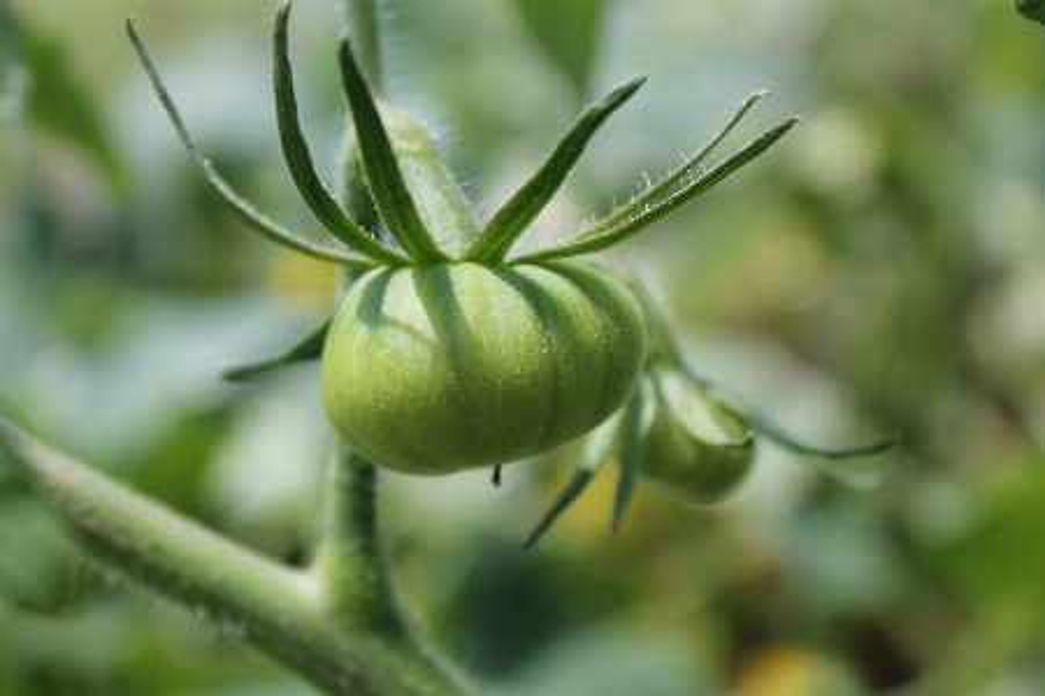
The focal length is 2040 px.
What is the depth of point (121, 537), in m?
0.230
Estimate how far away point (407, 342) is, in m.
0.189
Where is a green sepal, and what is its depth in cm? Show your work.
Pixel: (665, 203)
Edge pixels: (514, 263), (800, 119)
Size in pixels = sqrt((800 - 514)**2 + (263 - 119)**2) = 320 px
True size ~ 3.0 cm
Depth = focal length * true size / size in pixels = 2040 * 3.0 / 320 = 19.1 cm
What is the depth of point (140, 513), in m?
0.232
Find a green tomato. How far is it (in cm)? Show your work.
Pixel: (479, 360)
Edge pixels: (321, 383), (644, 335)
Size in pixels = sqrt((644 - 321)**2 + (383 - 335)**2) = 327 px
True size ~ 3.0 cm
Depth = focal length * true size / size in pixels = 2040 * 3.0 / 327 = 18.7 cm
